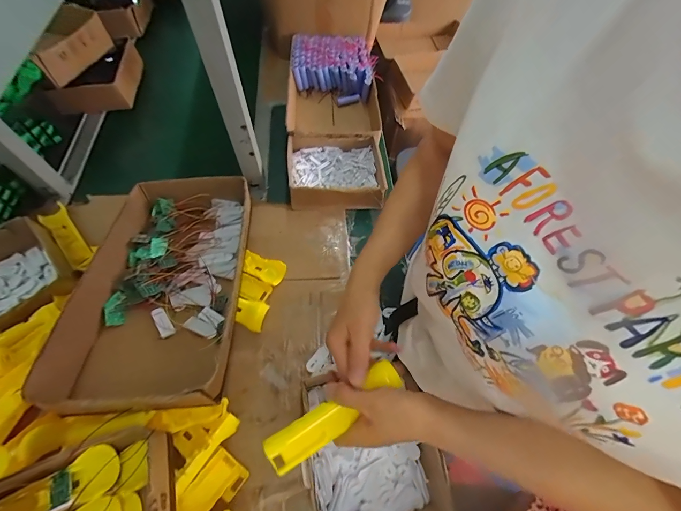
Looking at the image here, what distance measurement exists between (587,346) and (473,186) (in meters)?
0.119

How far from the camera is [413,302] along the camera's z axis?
457 millimetres

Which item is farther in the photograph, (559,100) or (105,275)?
(105,275)

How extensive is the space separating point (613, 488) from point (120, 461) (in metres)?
0.489

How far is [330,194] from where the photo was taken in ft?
2.218

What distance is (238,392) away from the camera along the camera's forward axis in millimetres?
524

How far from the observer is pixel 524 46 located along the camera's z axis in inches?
7.44

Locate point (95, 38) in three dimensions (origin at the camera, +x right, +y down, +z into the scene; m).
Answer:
(-0.526, -0.465, 0.690)

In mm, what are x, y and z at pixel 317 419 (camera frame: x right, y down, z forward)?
(-25, 178, 351)

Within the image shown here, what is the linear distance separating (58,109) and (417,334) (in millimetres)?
941

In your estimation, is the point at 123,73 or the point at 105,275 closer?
the point at 105,275

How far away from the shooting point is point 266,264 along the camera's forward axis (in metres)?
0.633

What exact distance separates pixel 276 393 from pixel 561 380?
444 mm

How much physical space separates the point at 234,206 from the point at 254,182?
0.289 ft

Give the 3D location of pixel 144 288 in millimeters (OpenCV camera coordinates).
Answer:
(-318, 53, 521)

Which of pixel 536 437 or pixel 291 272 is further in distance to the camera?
pixel 291 272

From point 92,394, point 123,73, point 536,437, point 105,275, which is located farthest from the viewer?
point 123,73

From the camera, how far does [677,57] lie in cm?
13.6

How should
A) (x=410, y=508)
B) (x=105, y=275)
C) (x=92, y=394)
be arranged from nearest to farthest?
1. (x=92, y=394)
2. (x=410, y=508)
3. (x=105, y=275)

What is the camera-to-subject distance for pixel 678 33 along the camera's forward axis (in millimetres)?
135

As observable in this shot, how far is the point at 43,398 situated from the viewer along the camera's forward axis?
36.8cm

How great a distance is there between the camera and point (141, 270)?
538mm

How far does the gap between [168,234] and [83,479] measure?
38.0 centimetres
